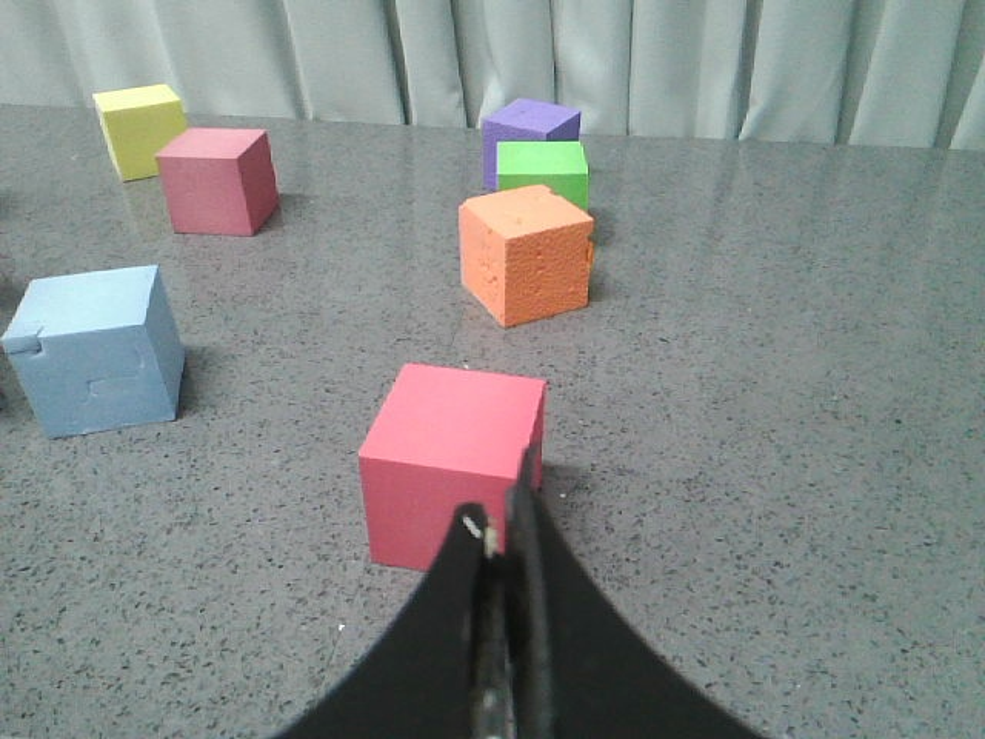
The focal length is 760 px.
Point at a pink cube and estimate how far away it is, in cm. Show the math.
Position in the image: (217, 170)
Edge pixels: (162, 181), (274, 181)
Apparent span = 274 - 162 = 112 px
Real span ~ 8.2 cm
Distance from the camera = focal length * real span / apparent span = 760 * 8.2 / 112 = 55.6 cm
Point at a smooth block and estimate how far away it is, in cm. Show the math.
Position in the image: (94, 347)
Edge pixels: (81, 274), (105, 429)
Apparent span = sqrt((105 - 81)**2 + (429 - 274)**2) = 157 px
Real span ~ 8.1 cm
Distance from the camera = focal length * real span / apparent span = 760 * 8.1 / 157 = 39.2 cm
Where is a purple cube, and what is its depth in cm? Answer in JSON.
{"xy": [525, 119], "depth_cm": 60.0}
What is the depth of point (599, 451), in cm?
36.9
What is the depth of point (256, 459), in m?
0.37
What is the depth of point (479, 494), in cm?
27.9
